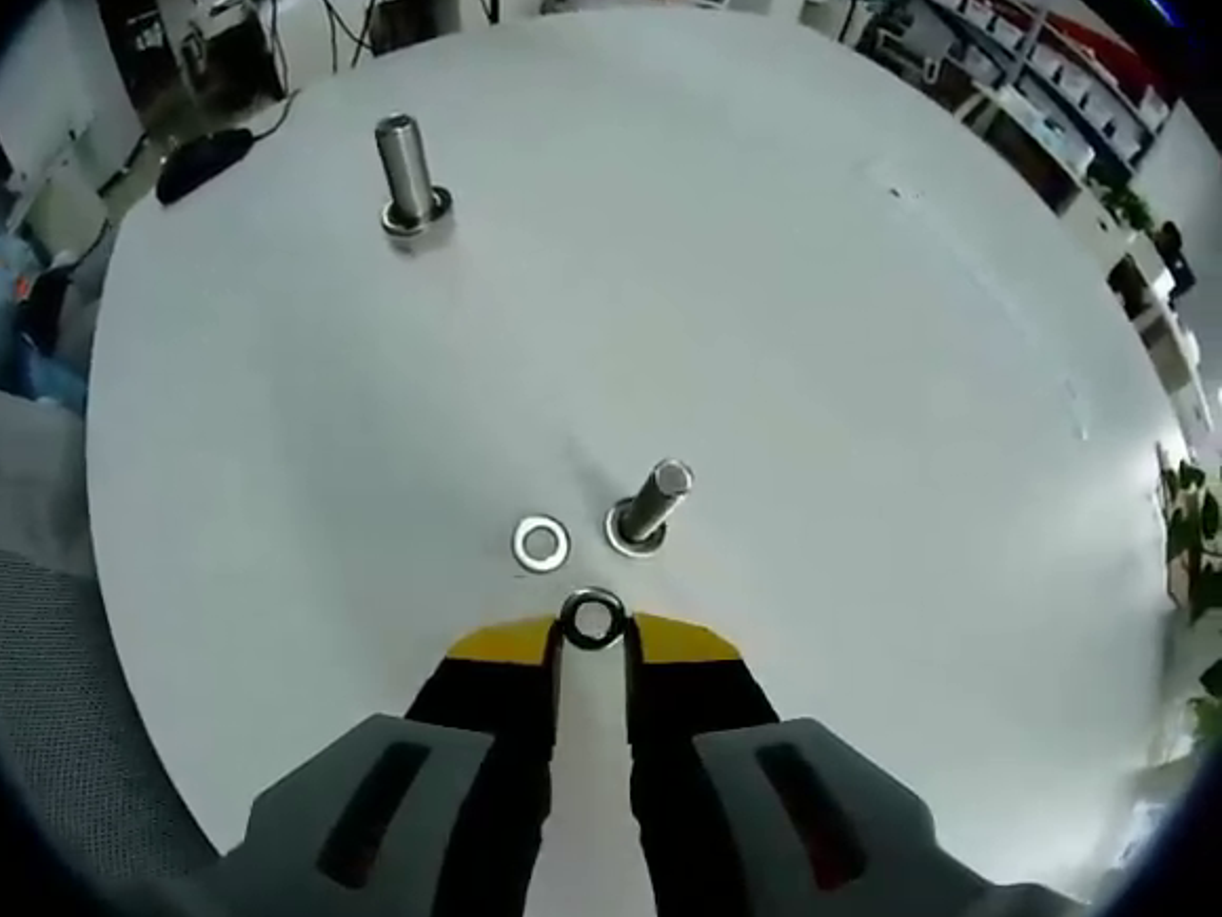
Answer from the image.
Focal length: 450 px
Width-wise, the small silver washer at (540, 523) comes in at 1.9 cm.
Along the camera's viewing axis, the small silver washer at (540, 523) is 14.7 cm out.
